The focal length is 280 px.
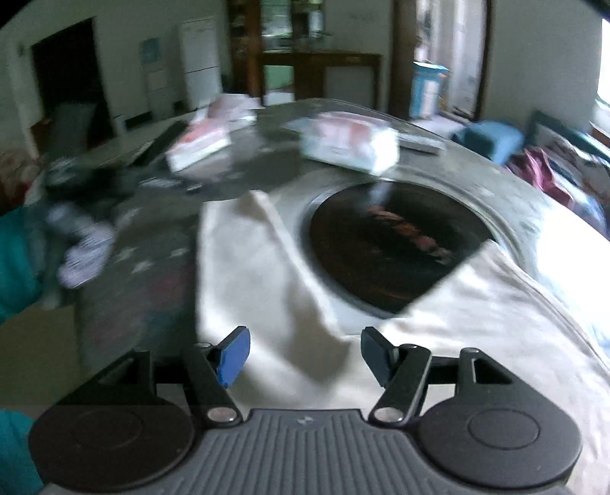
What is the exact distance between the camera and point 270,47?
3.754 metres

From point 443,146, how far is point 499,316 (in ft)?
1.181

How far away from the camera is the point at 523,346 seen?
0.173 meters

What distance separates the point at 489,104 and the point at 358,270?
197.8 centimetres

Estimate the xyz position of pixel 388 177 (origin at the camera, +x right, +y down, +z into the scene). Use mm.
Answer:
(117, -122, 377)

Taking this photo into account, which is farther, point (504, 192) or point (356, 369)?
point (504, 192)

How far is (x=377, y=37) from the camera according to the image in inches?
70.03

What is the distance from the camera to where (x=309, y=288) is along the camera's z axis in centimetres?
23.4

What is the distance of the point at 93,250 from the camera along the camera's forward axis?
197 mm

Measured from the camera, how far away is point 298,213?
0.317 m

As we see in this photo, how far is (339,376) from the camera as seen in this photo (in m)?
0.168

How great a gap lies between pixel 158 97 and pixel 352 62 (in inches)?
126.30

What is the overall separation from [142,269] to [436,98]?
378.1 centimetres

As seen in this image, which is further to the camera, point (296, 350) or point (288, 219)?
point (288, 219)

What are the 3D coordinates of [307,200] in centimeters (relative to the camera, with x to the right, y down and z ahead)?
(0.2, -7.6, 33.7)

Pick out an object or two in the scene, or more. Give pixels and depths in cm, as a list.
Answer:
- dark round inset (385, 244): 27.8 cm

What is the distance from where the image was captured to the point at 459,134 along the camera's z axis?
3.313 feet

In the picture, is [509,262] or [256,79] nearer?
[509,262]
